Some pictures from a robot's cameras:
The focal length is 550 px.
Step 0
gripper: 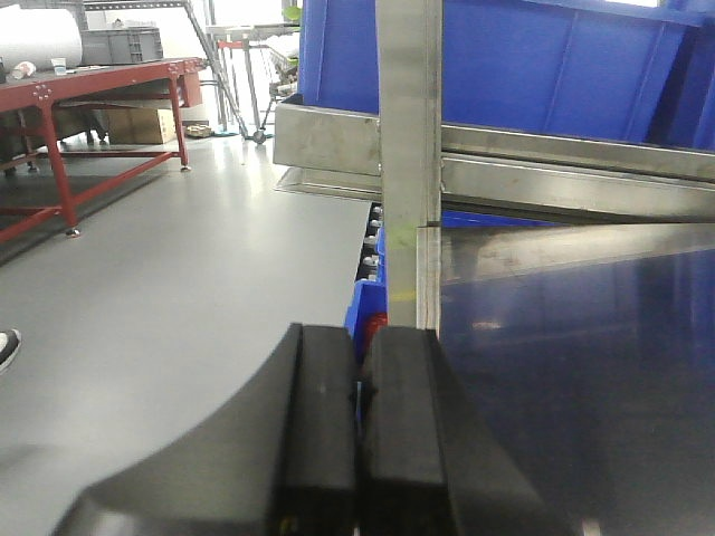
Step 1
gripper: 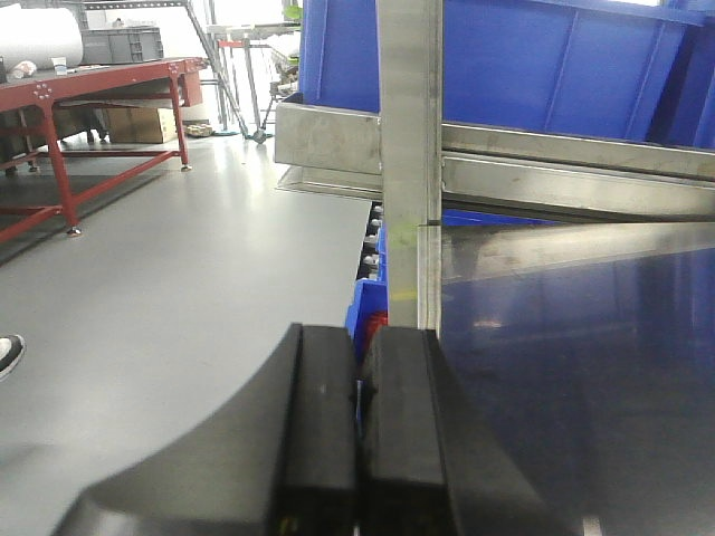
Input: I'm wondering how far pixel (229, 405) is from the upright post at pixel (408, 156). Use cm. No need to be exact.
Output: 51
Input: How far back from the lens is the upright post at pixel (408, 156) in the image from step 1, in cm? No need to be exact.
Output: 58
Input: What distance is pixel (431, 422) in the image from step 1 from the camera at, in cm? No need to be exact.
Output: 8
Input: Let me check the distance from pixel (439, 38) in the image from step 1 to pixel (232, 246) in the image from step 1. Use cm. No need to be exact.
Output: 179
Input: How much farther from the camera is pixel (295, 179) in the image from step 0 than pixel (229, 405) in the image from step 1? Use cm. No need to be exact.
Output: 58
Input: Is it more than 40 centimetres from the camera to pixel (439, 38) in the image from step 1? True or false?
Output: true
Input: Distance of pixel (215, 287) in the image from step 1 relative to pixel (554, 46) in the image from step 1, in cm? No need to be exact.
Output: 149
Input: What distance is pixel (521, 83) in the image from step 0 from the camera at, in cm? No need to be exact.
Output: 67
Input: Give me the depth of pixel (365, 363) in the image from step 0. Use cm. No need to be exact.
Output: 10
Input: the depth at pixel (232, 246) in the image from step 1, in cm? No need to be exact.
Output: 223
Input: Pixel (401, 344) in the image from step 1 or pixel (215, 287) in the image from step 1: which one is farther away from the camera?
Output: pixel (215, 287) in the image from step 1
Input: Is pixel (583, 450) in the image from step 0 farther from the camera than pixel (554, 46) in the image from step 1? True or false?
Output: false
